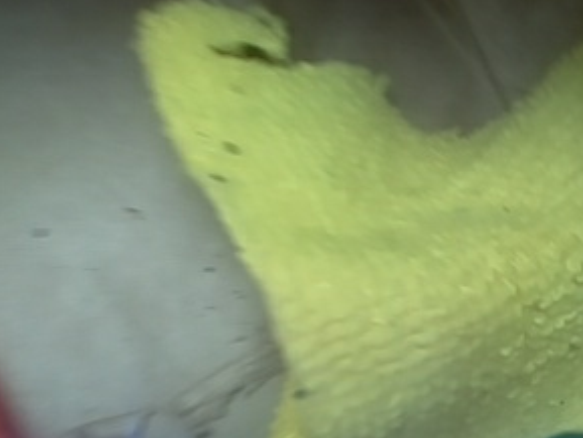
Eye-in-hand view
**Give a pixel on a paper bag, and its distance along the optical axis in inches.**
paper bag not found

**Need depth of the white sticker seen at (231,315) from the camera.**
not in this picture

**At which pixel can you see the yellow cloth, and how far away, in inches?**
(481,315), 3.1 inches

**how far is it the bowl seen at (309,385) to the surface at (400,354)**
not in this picture

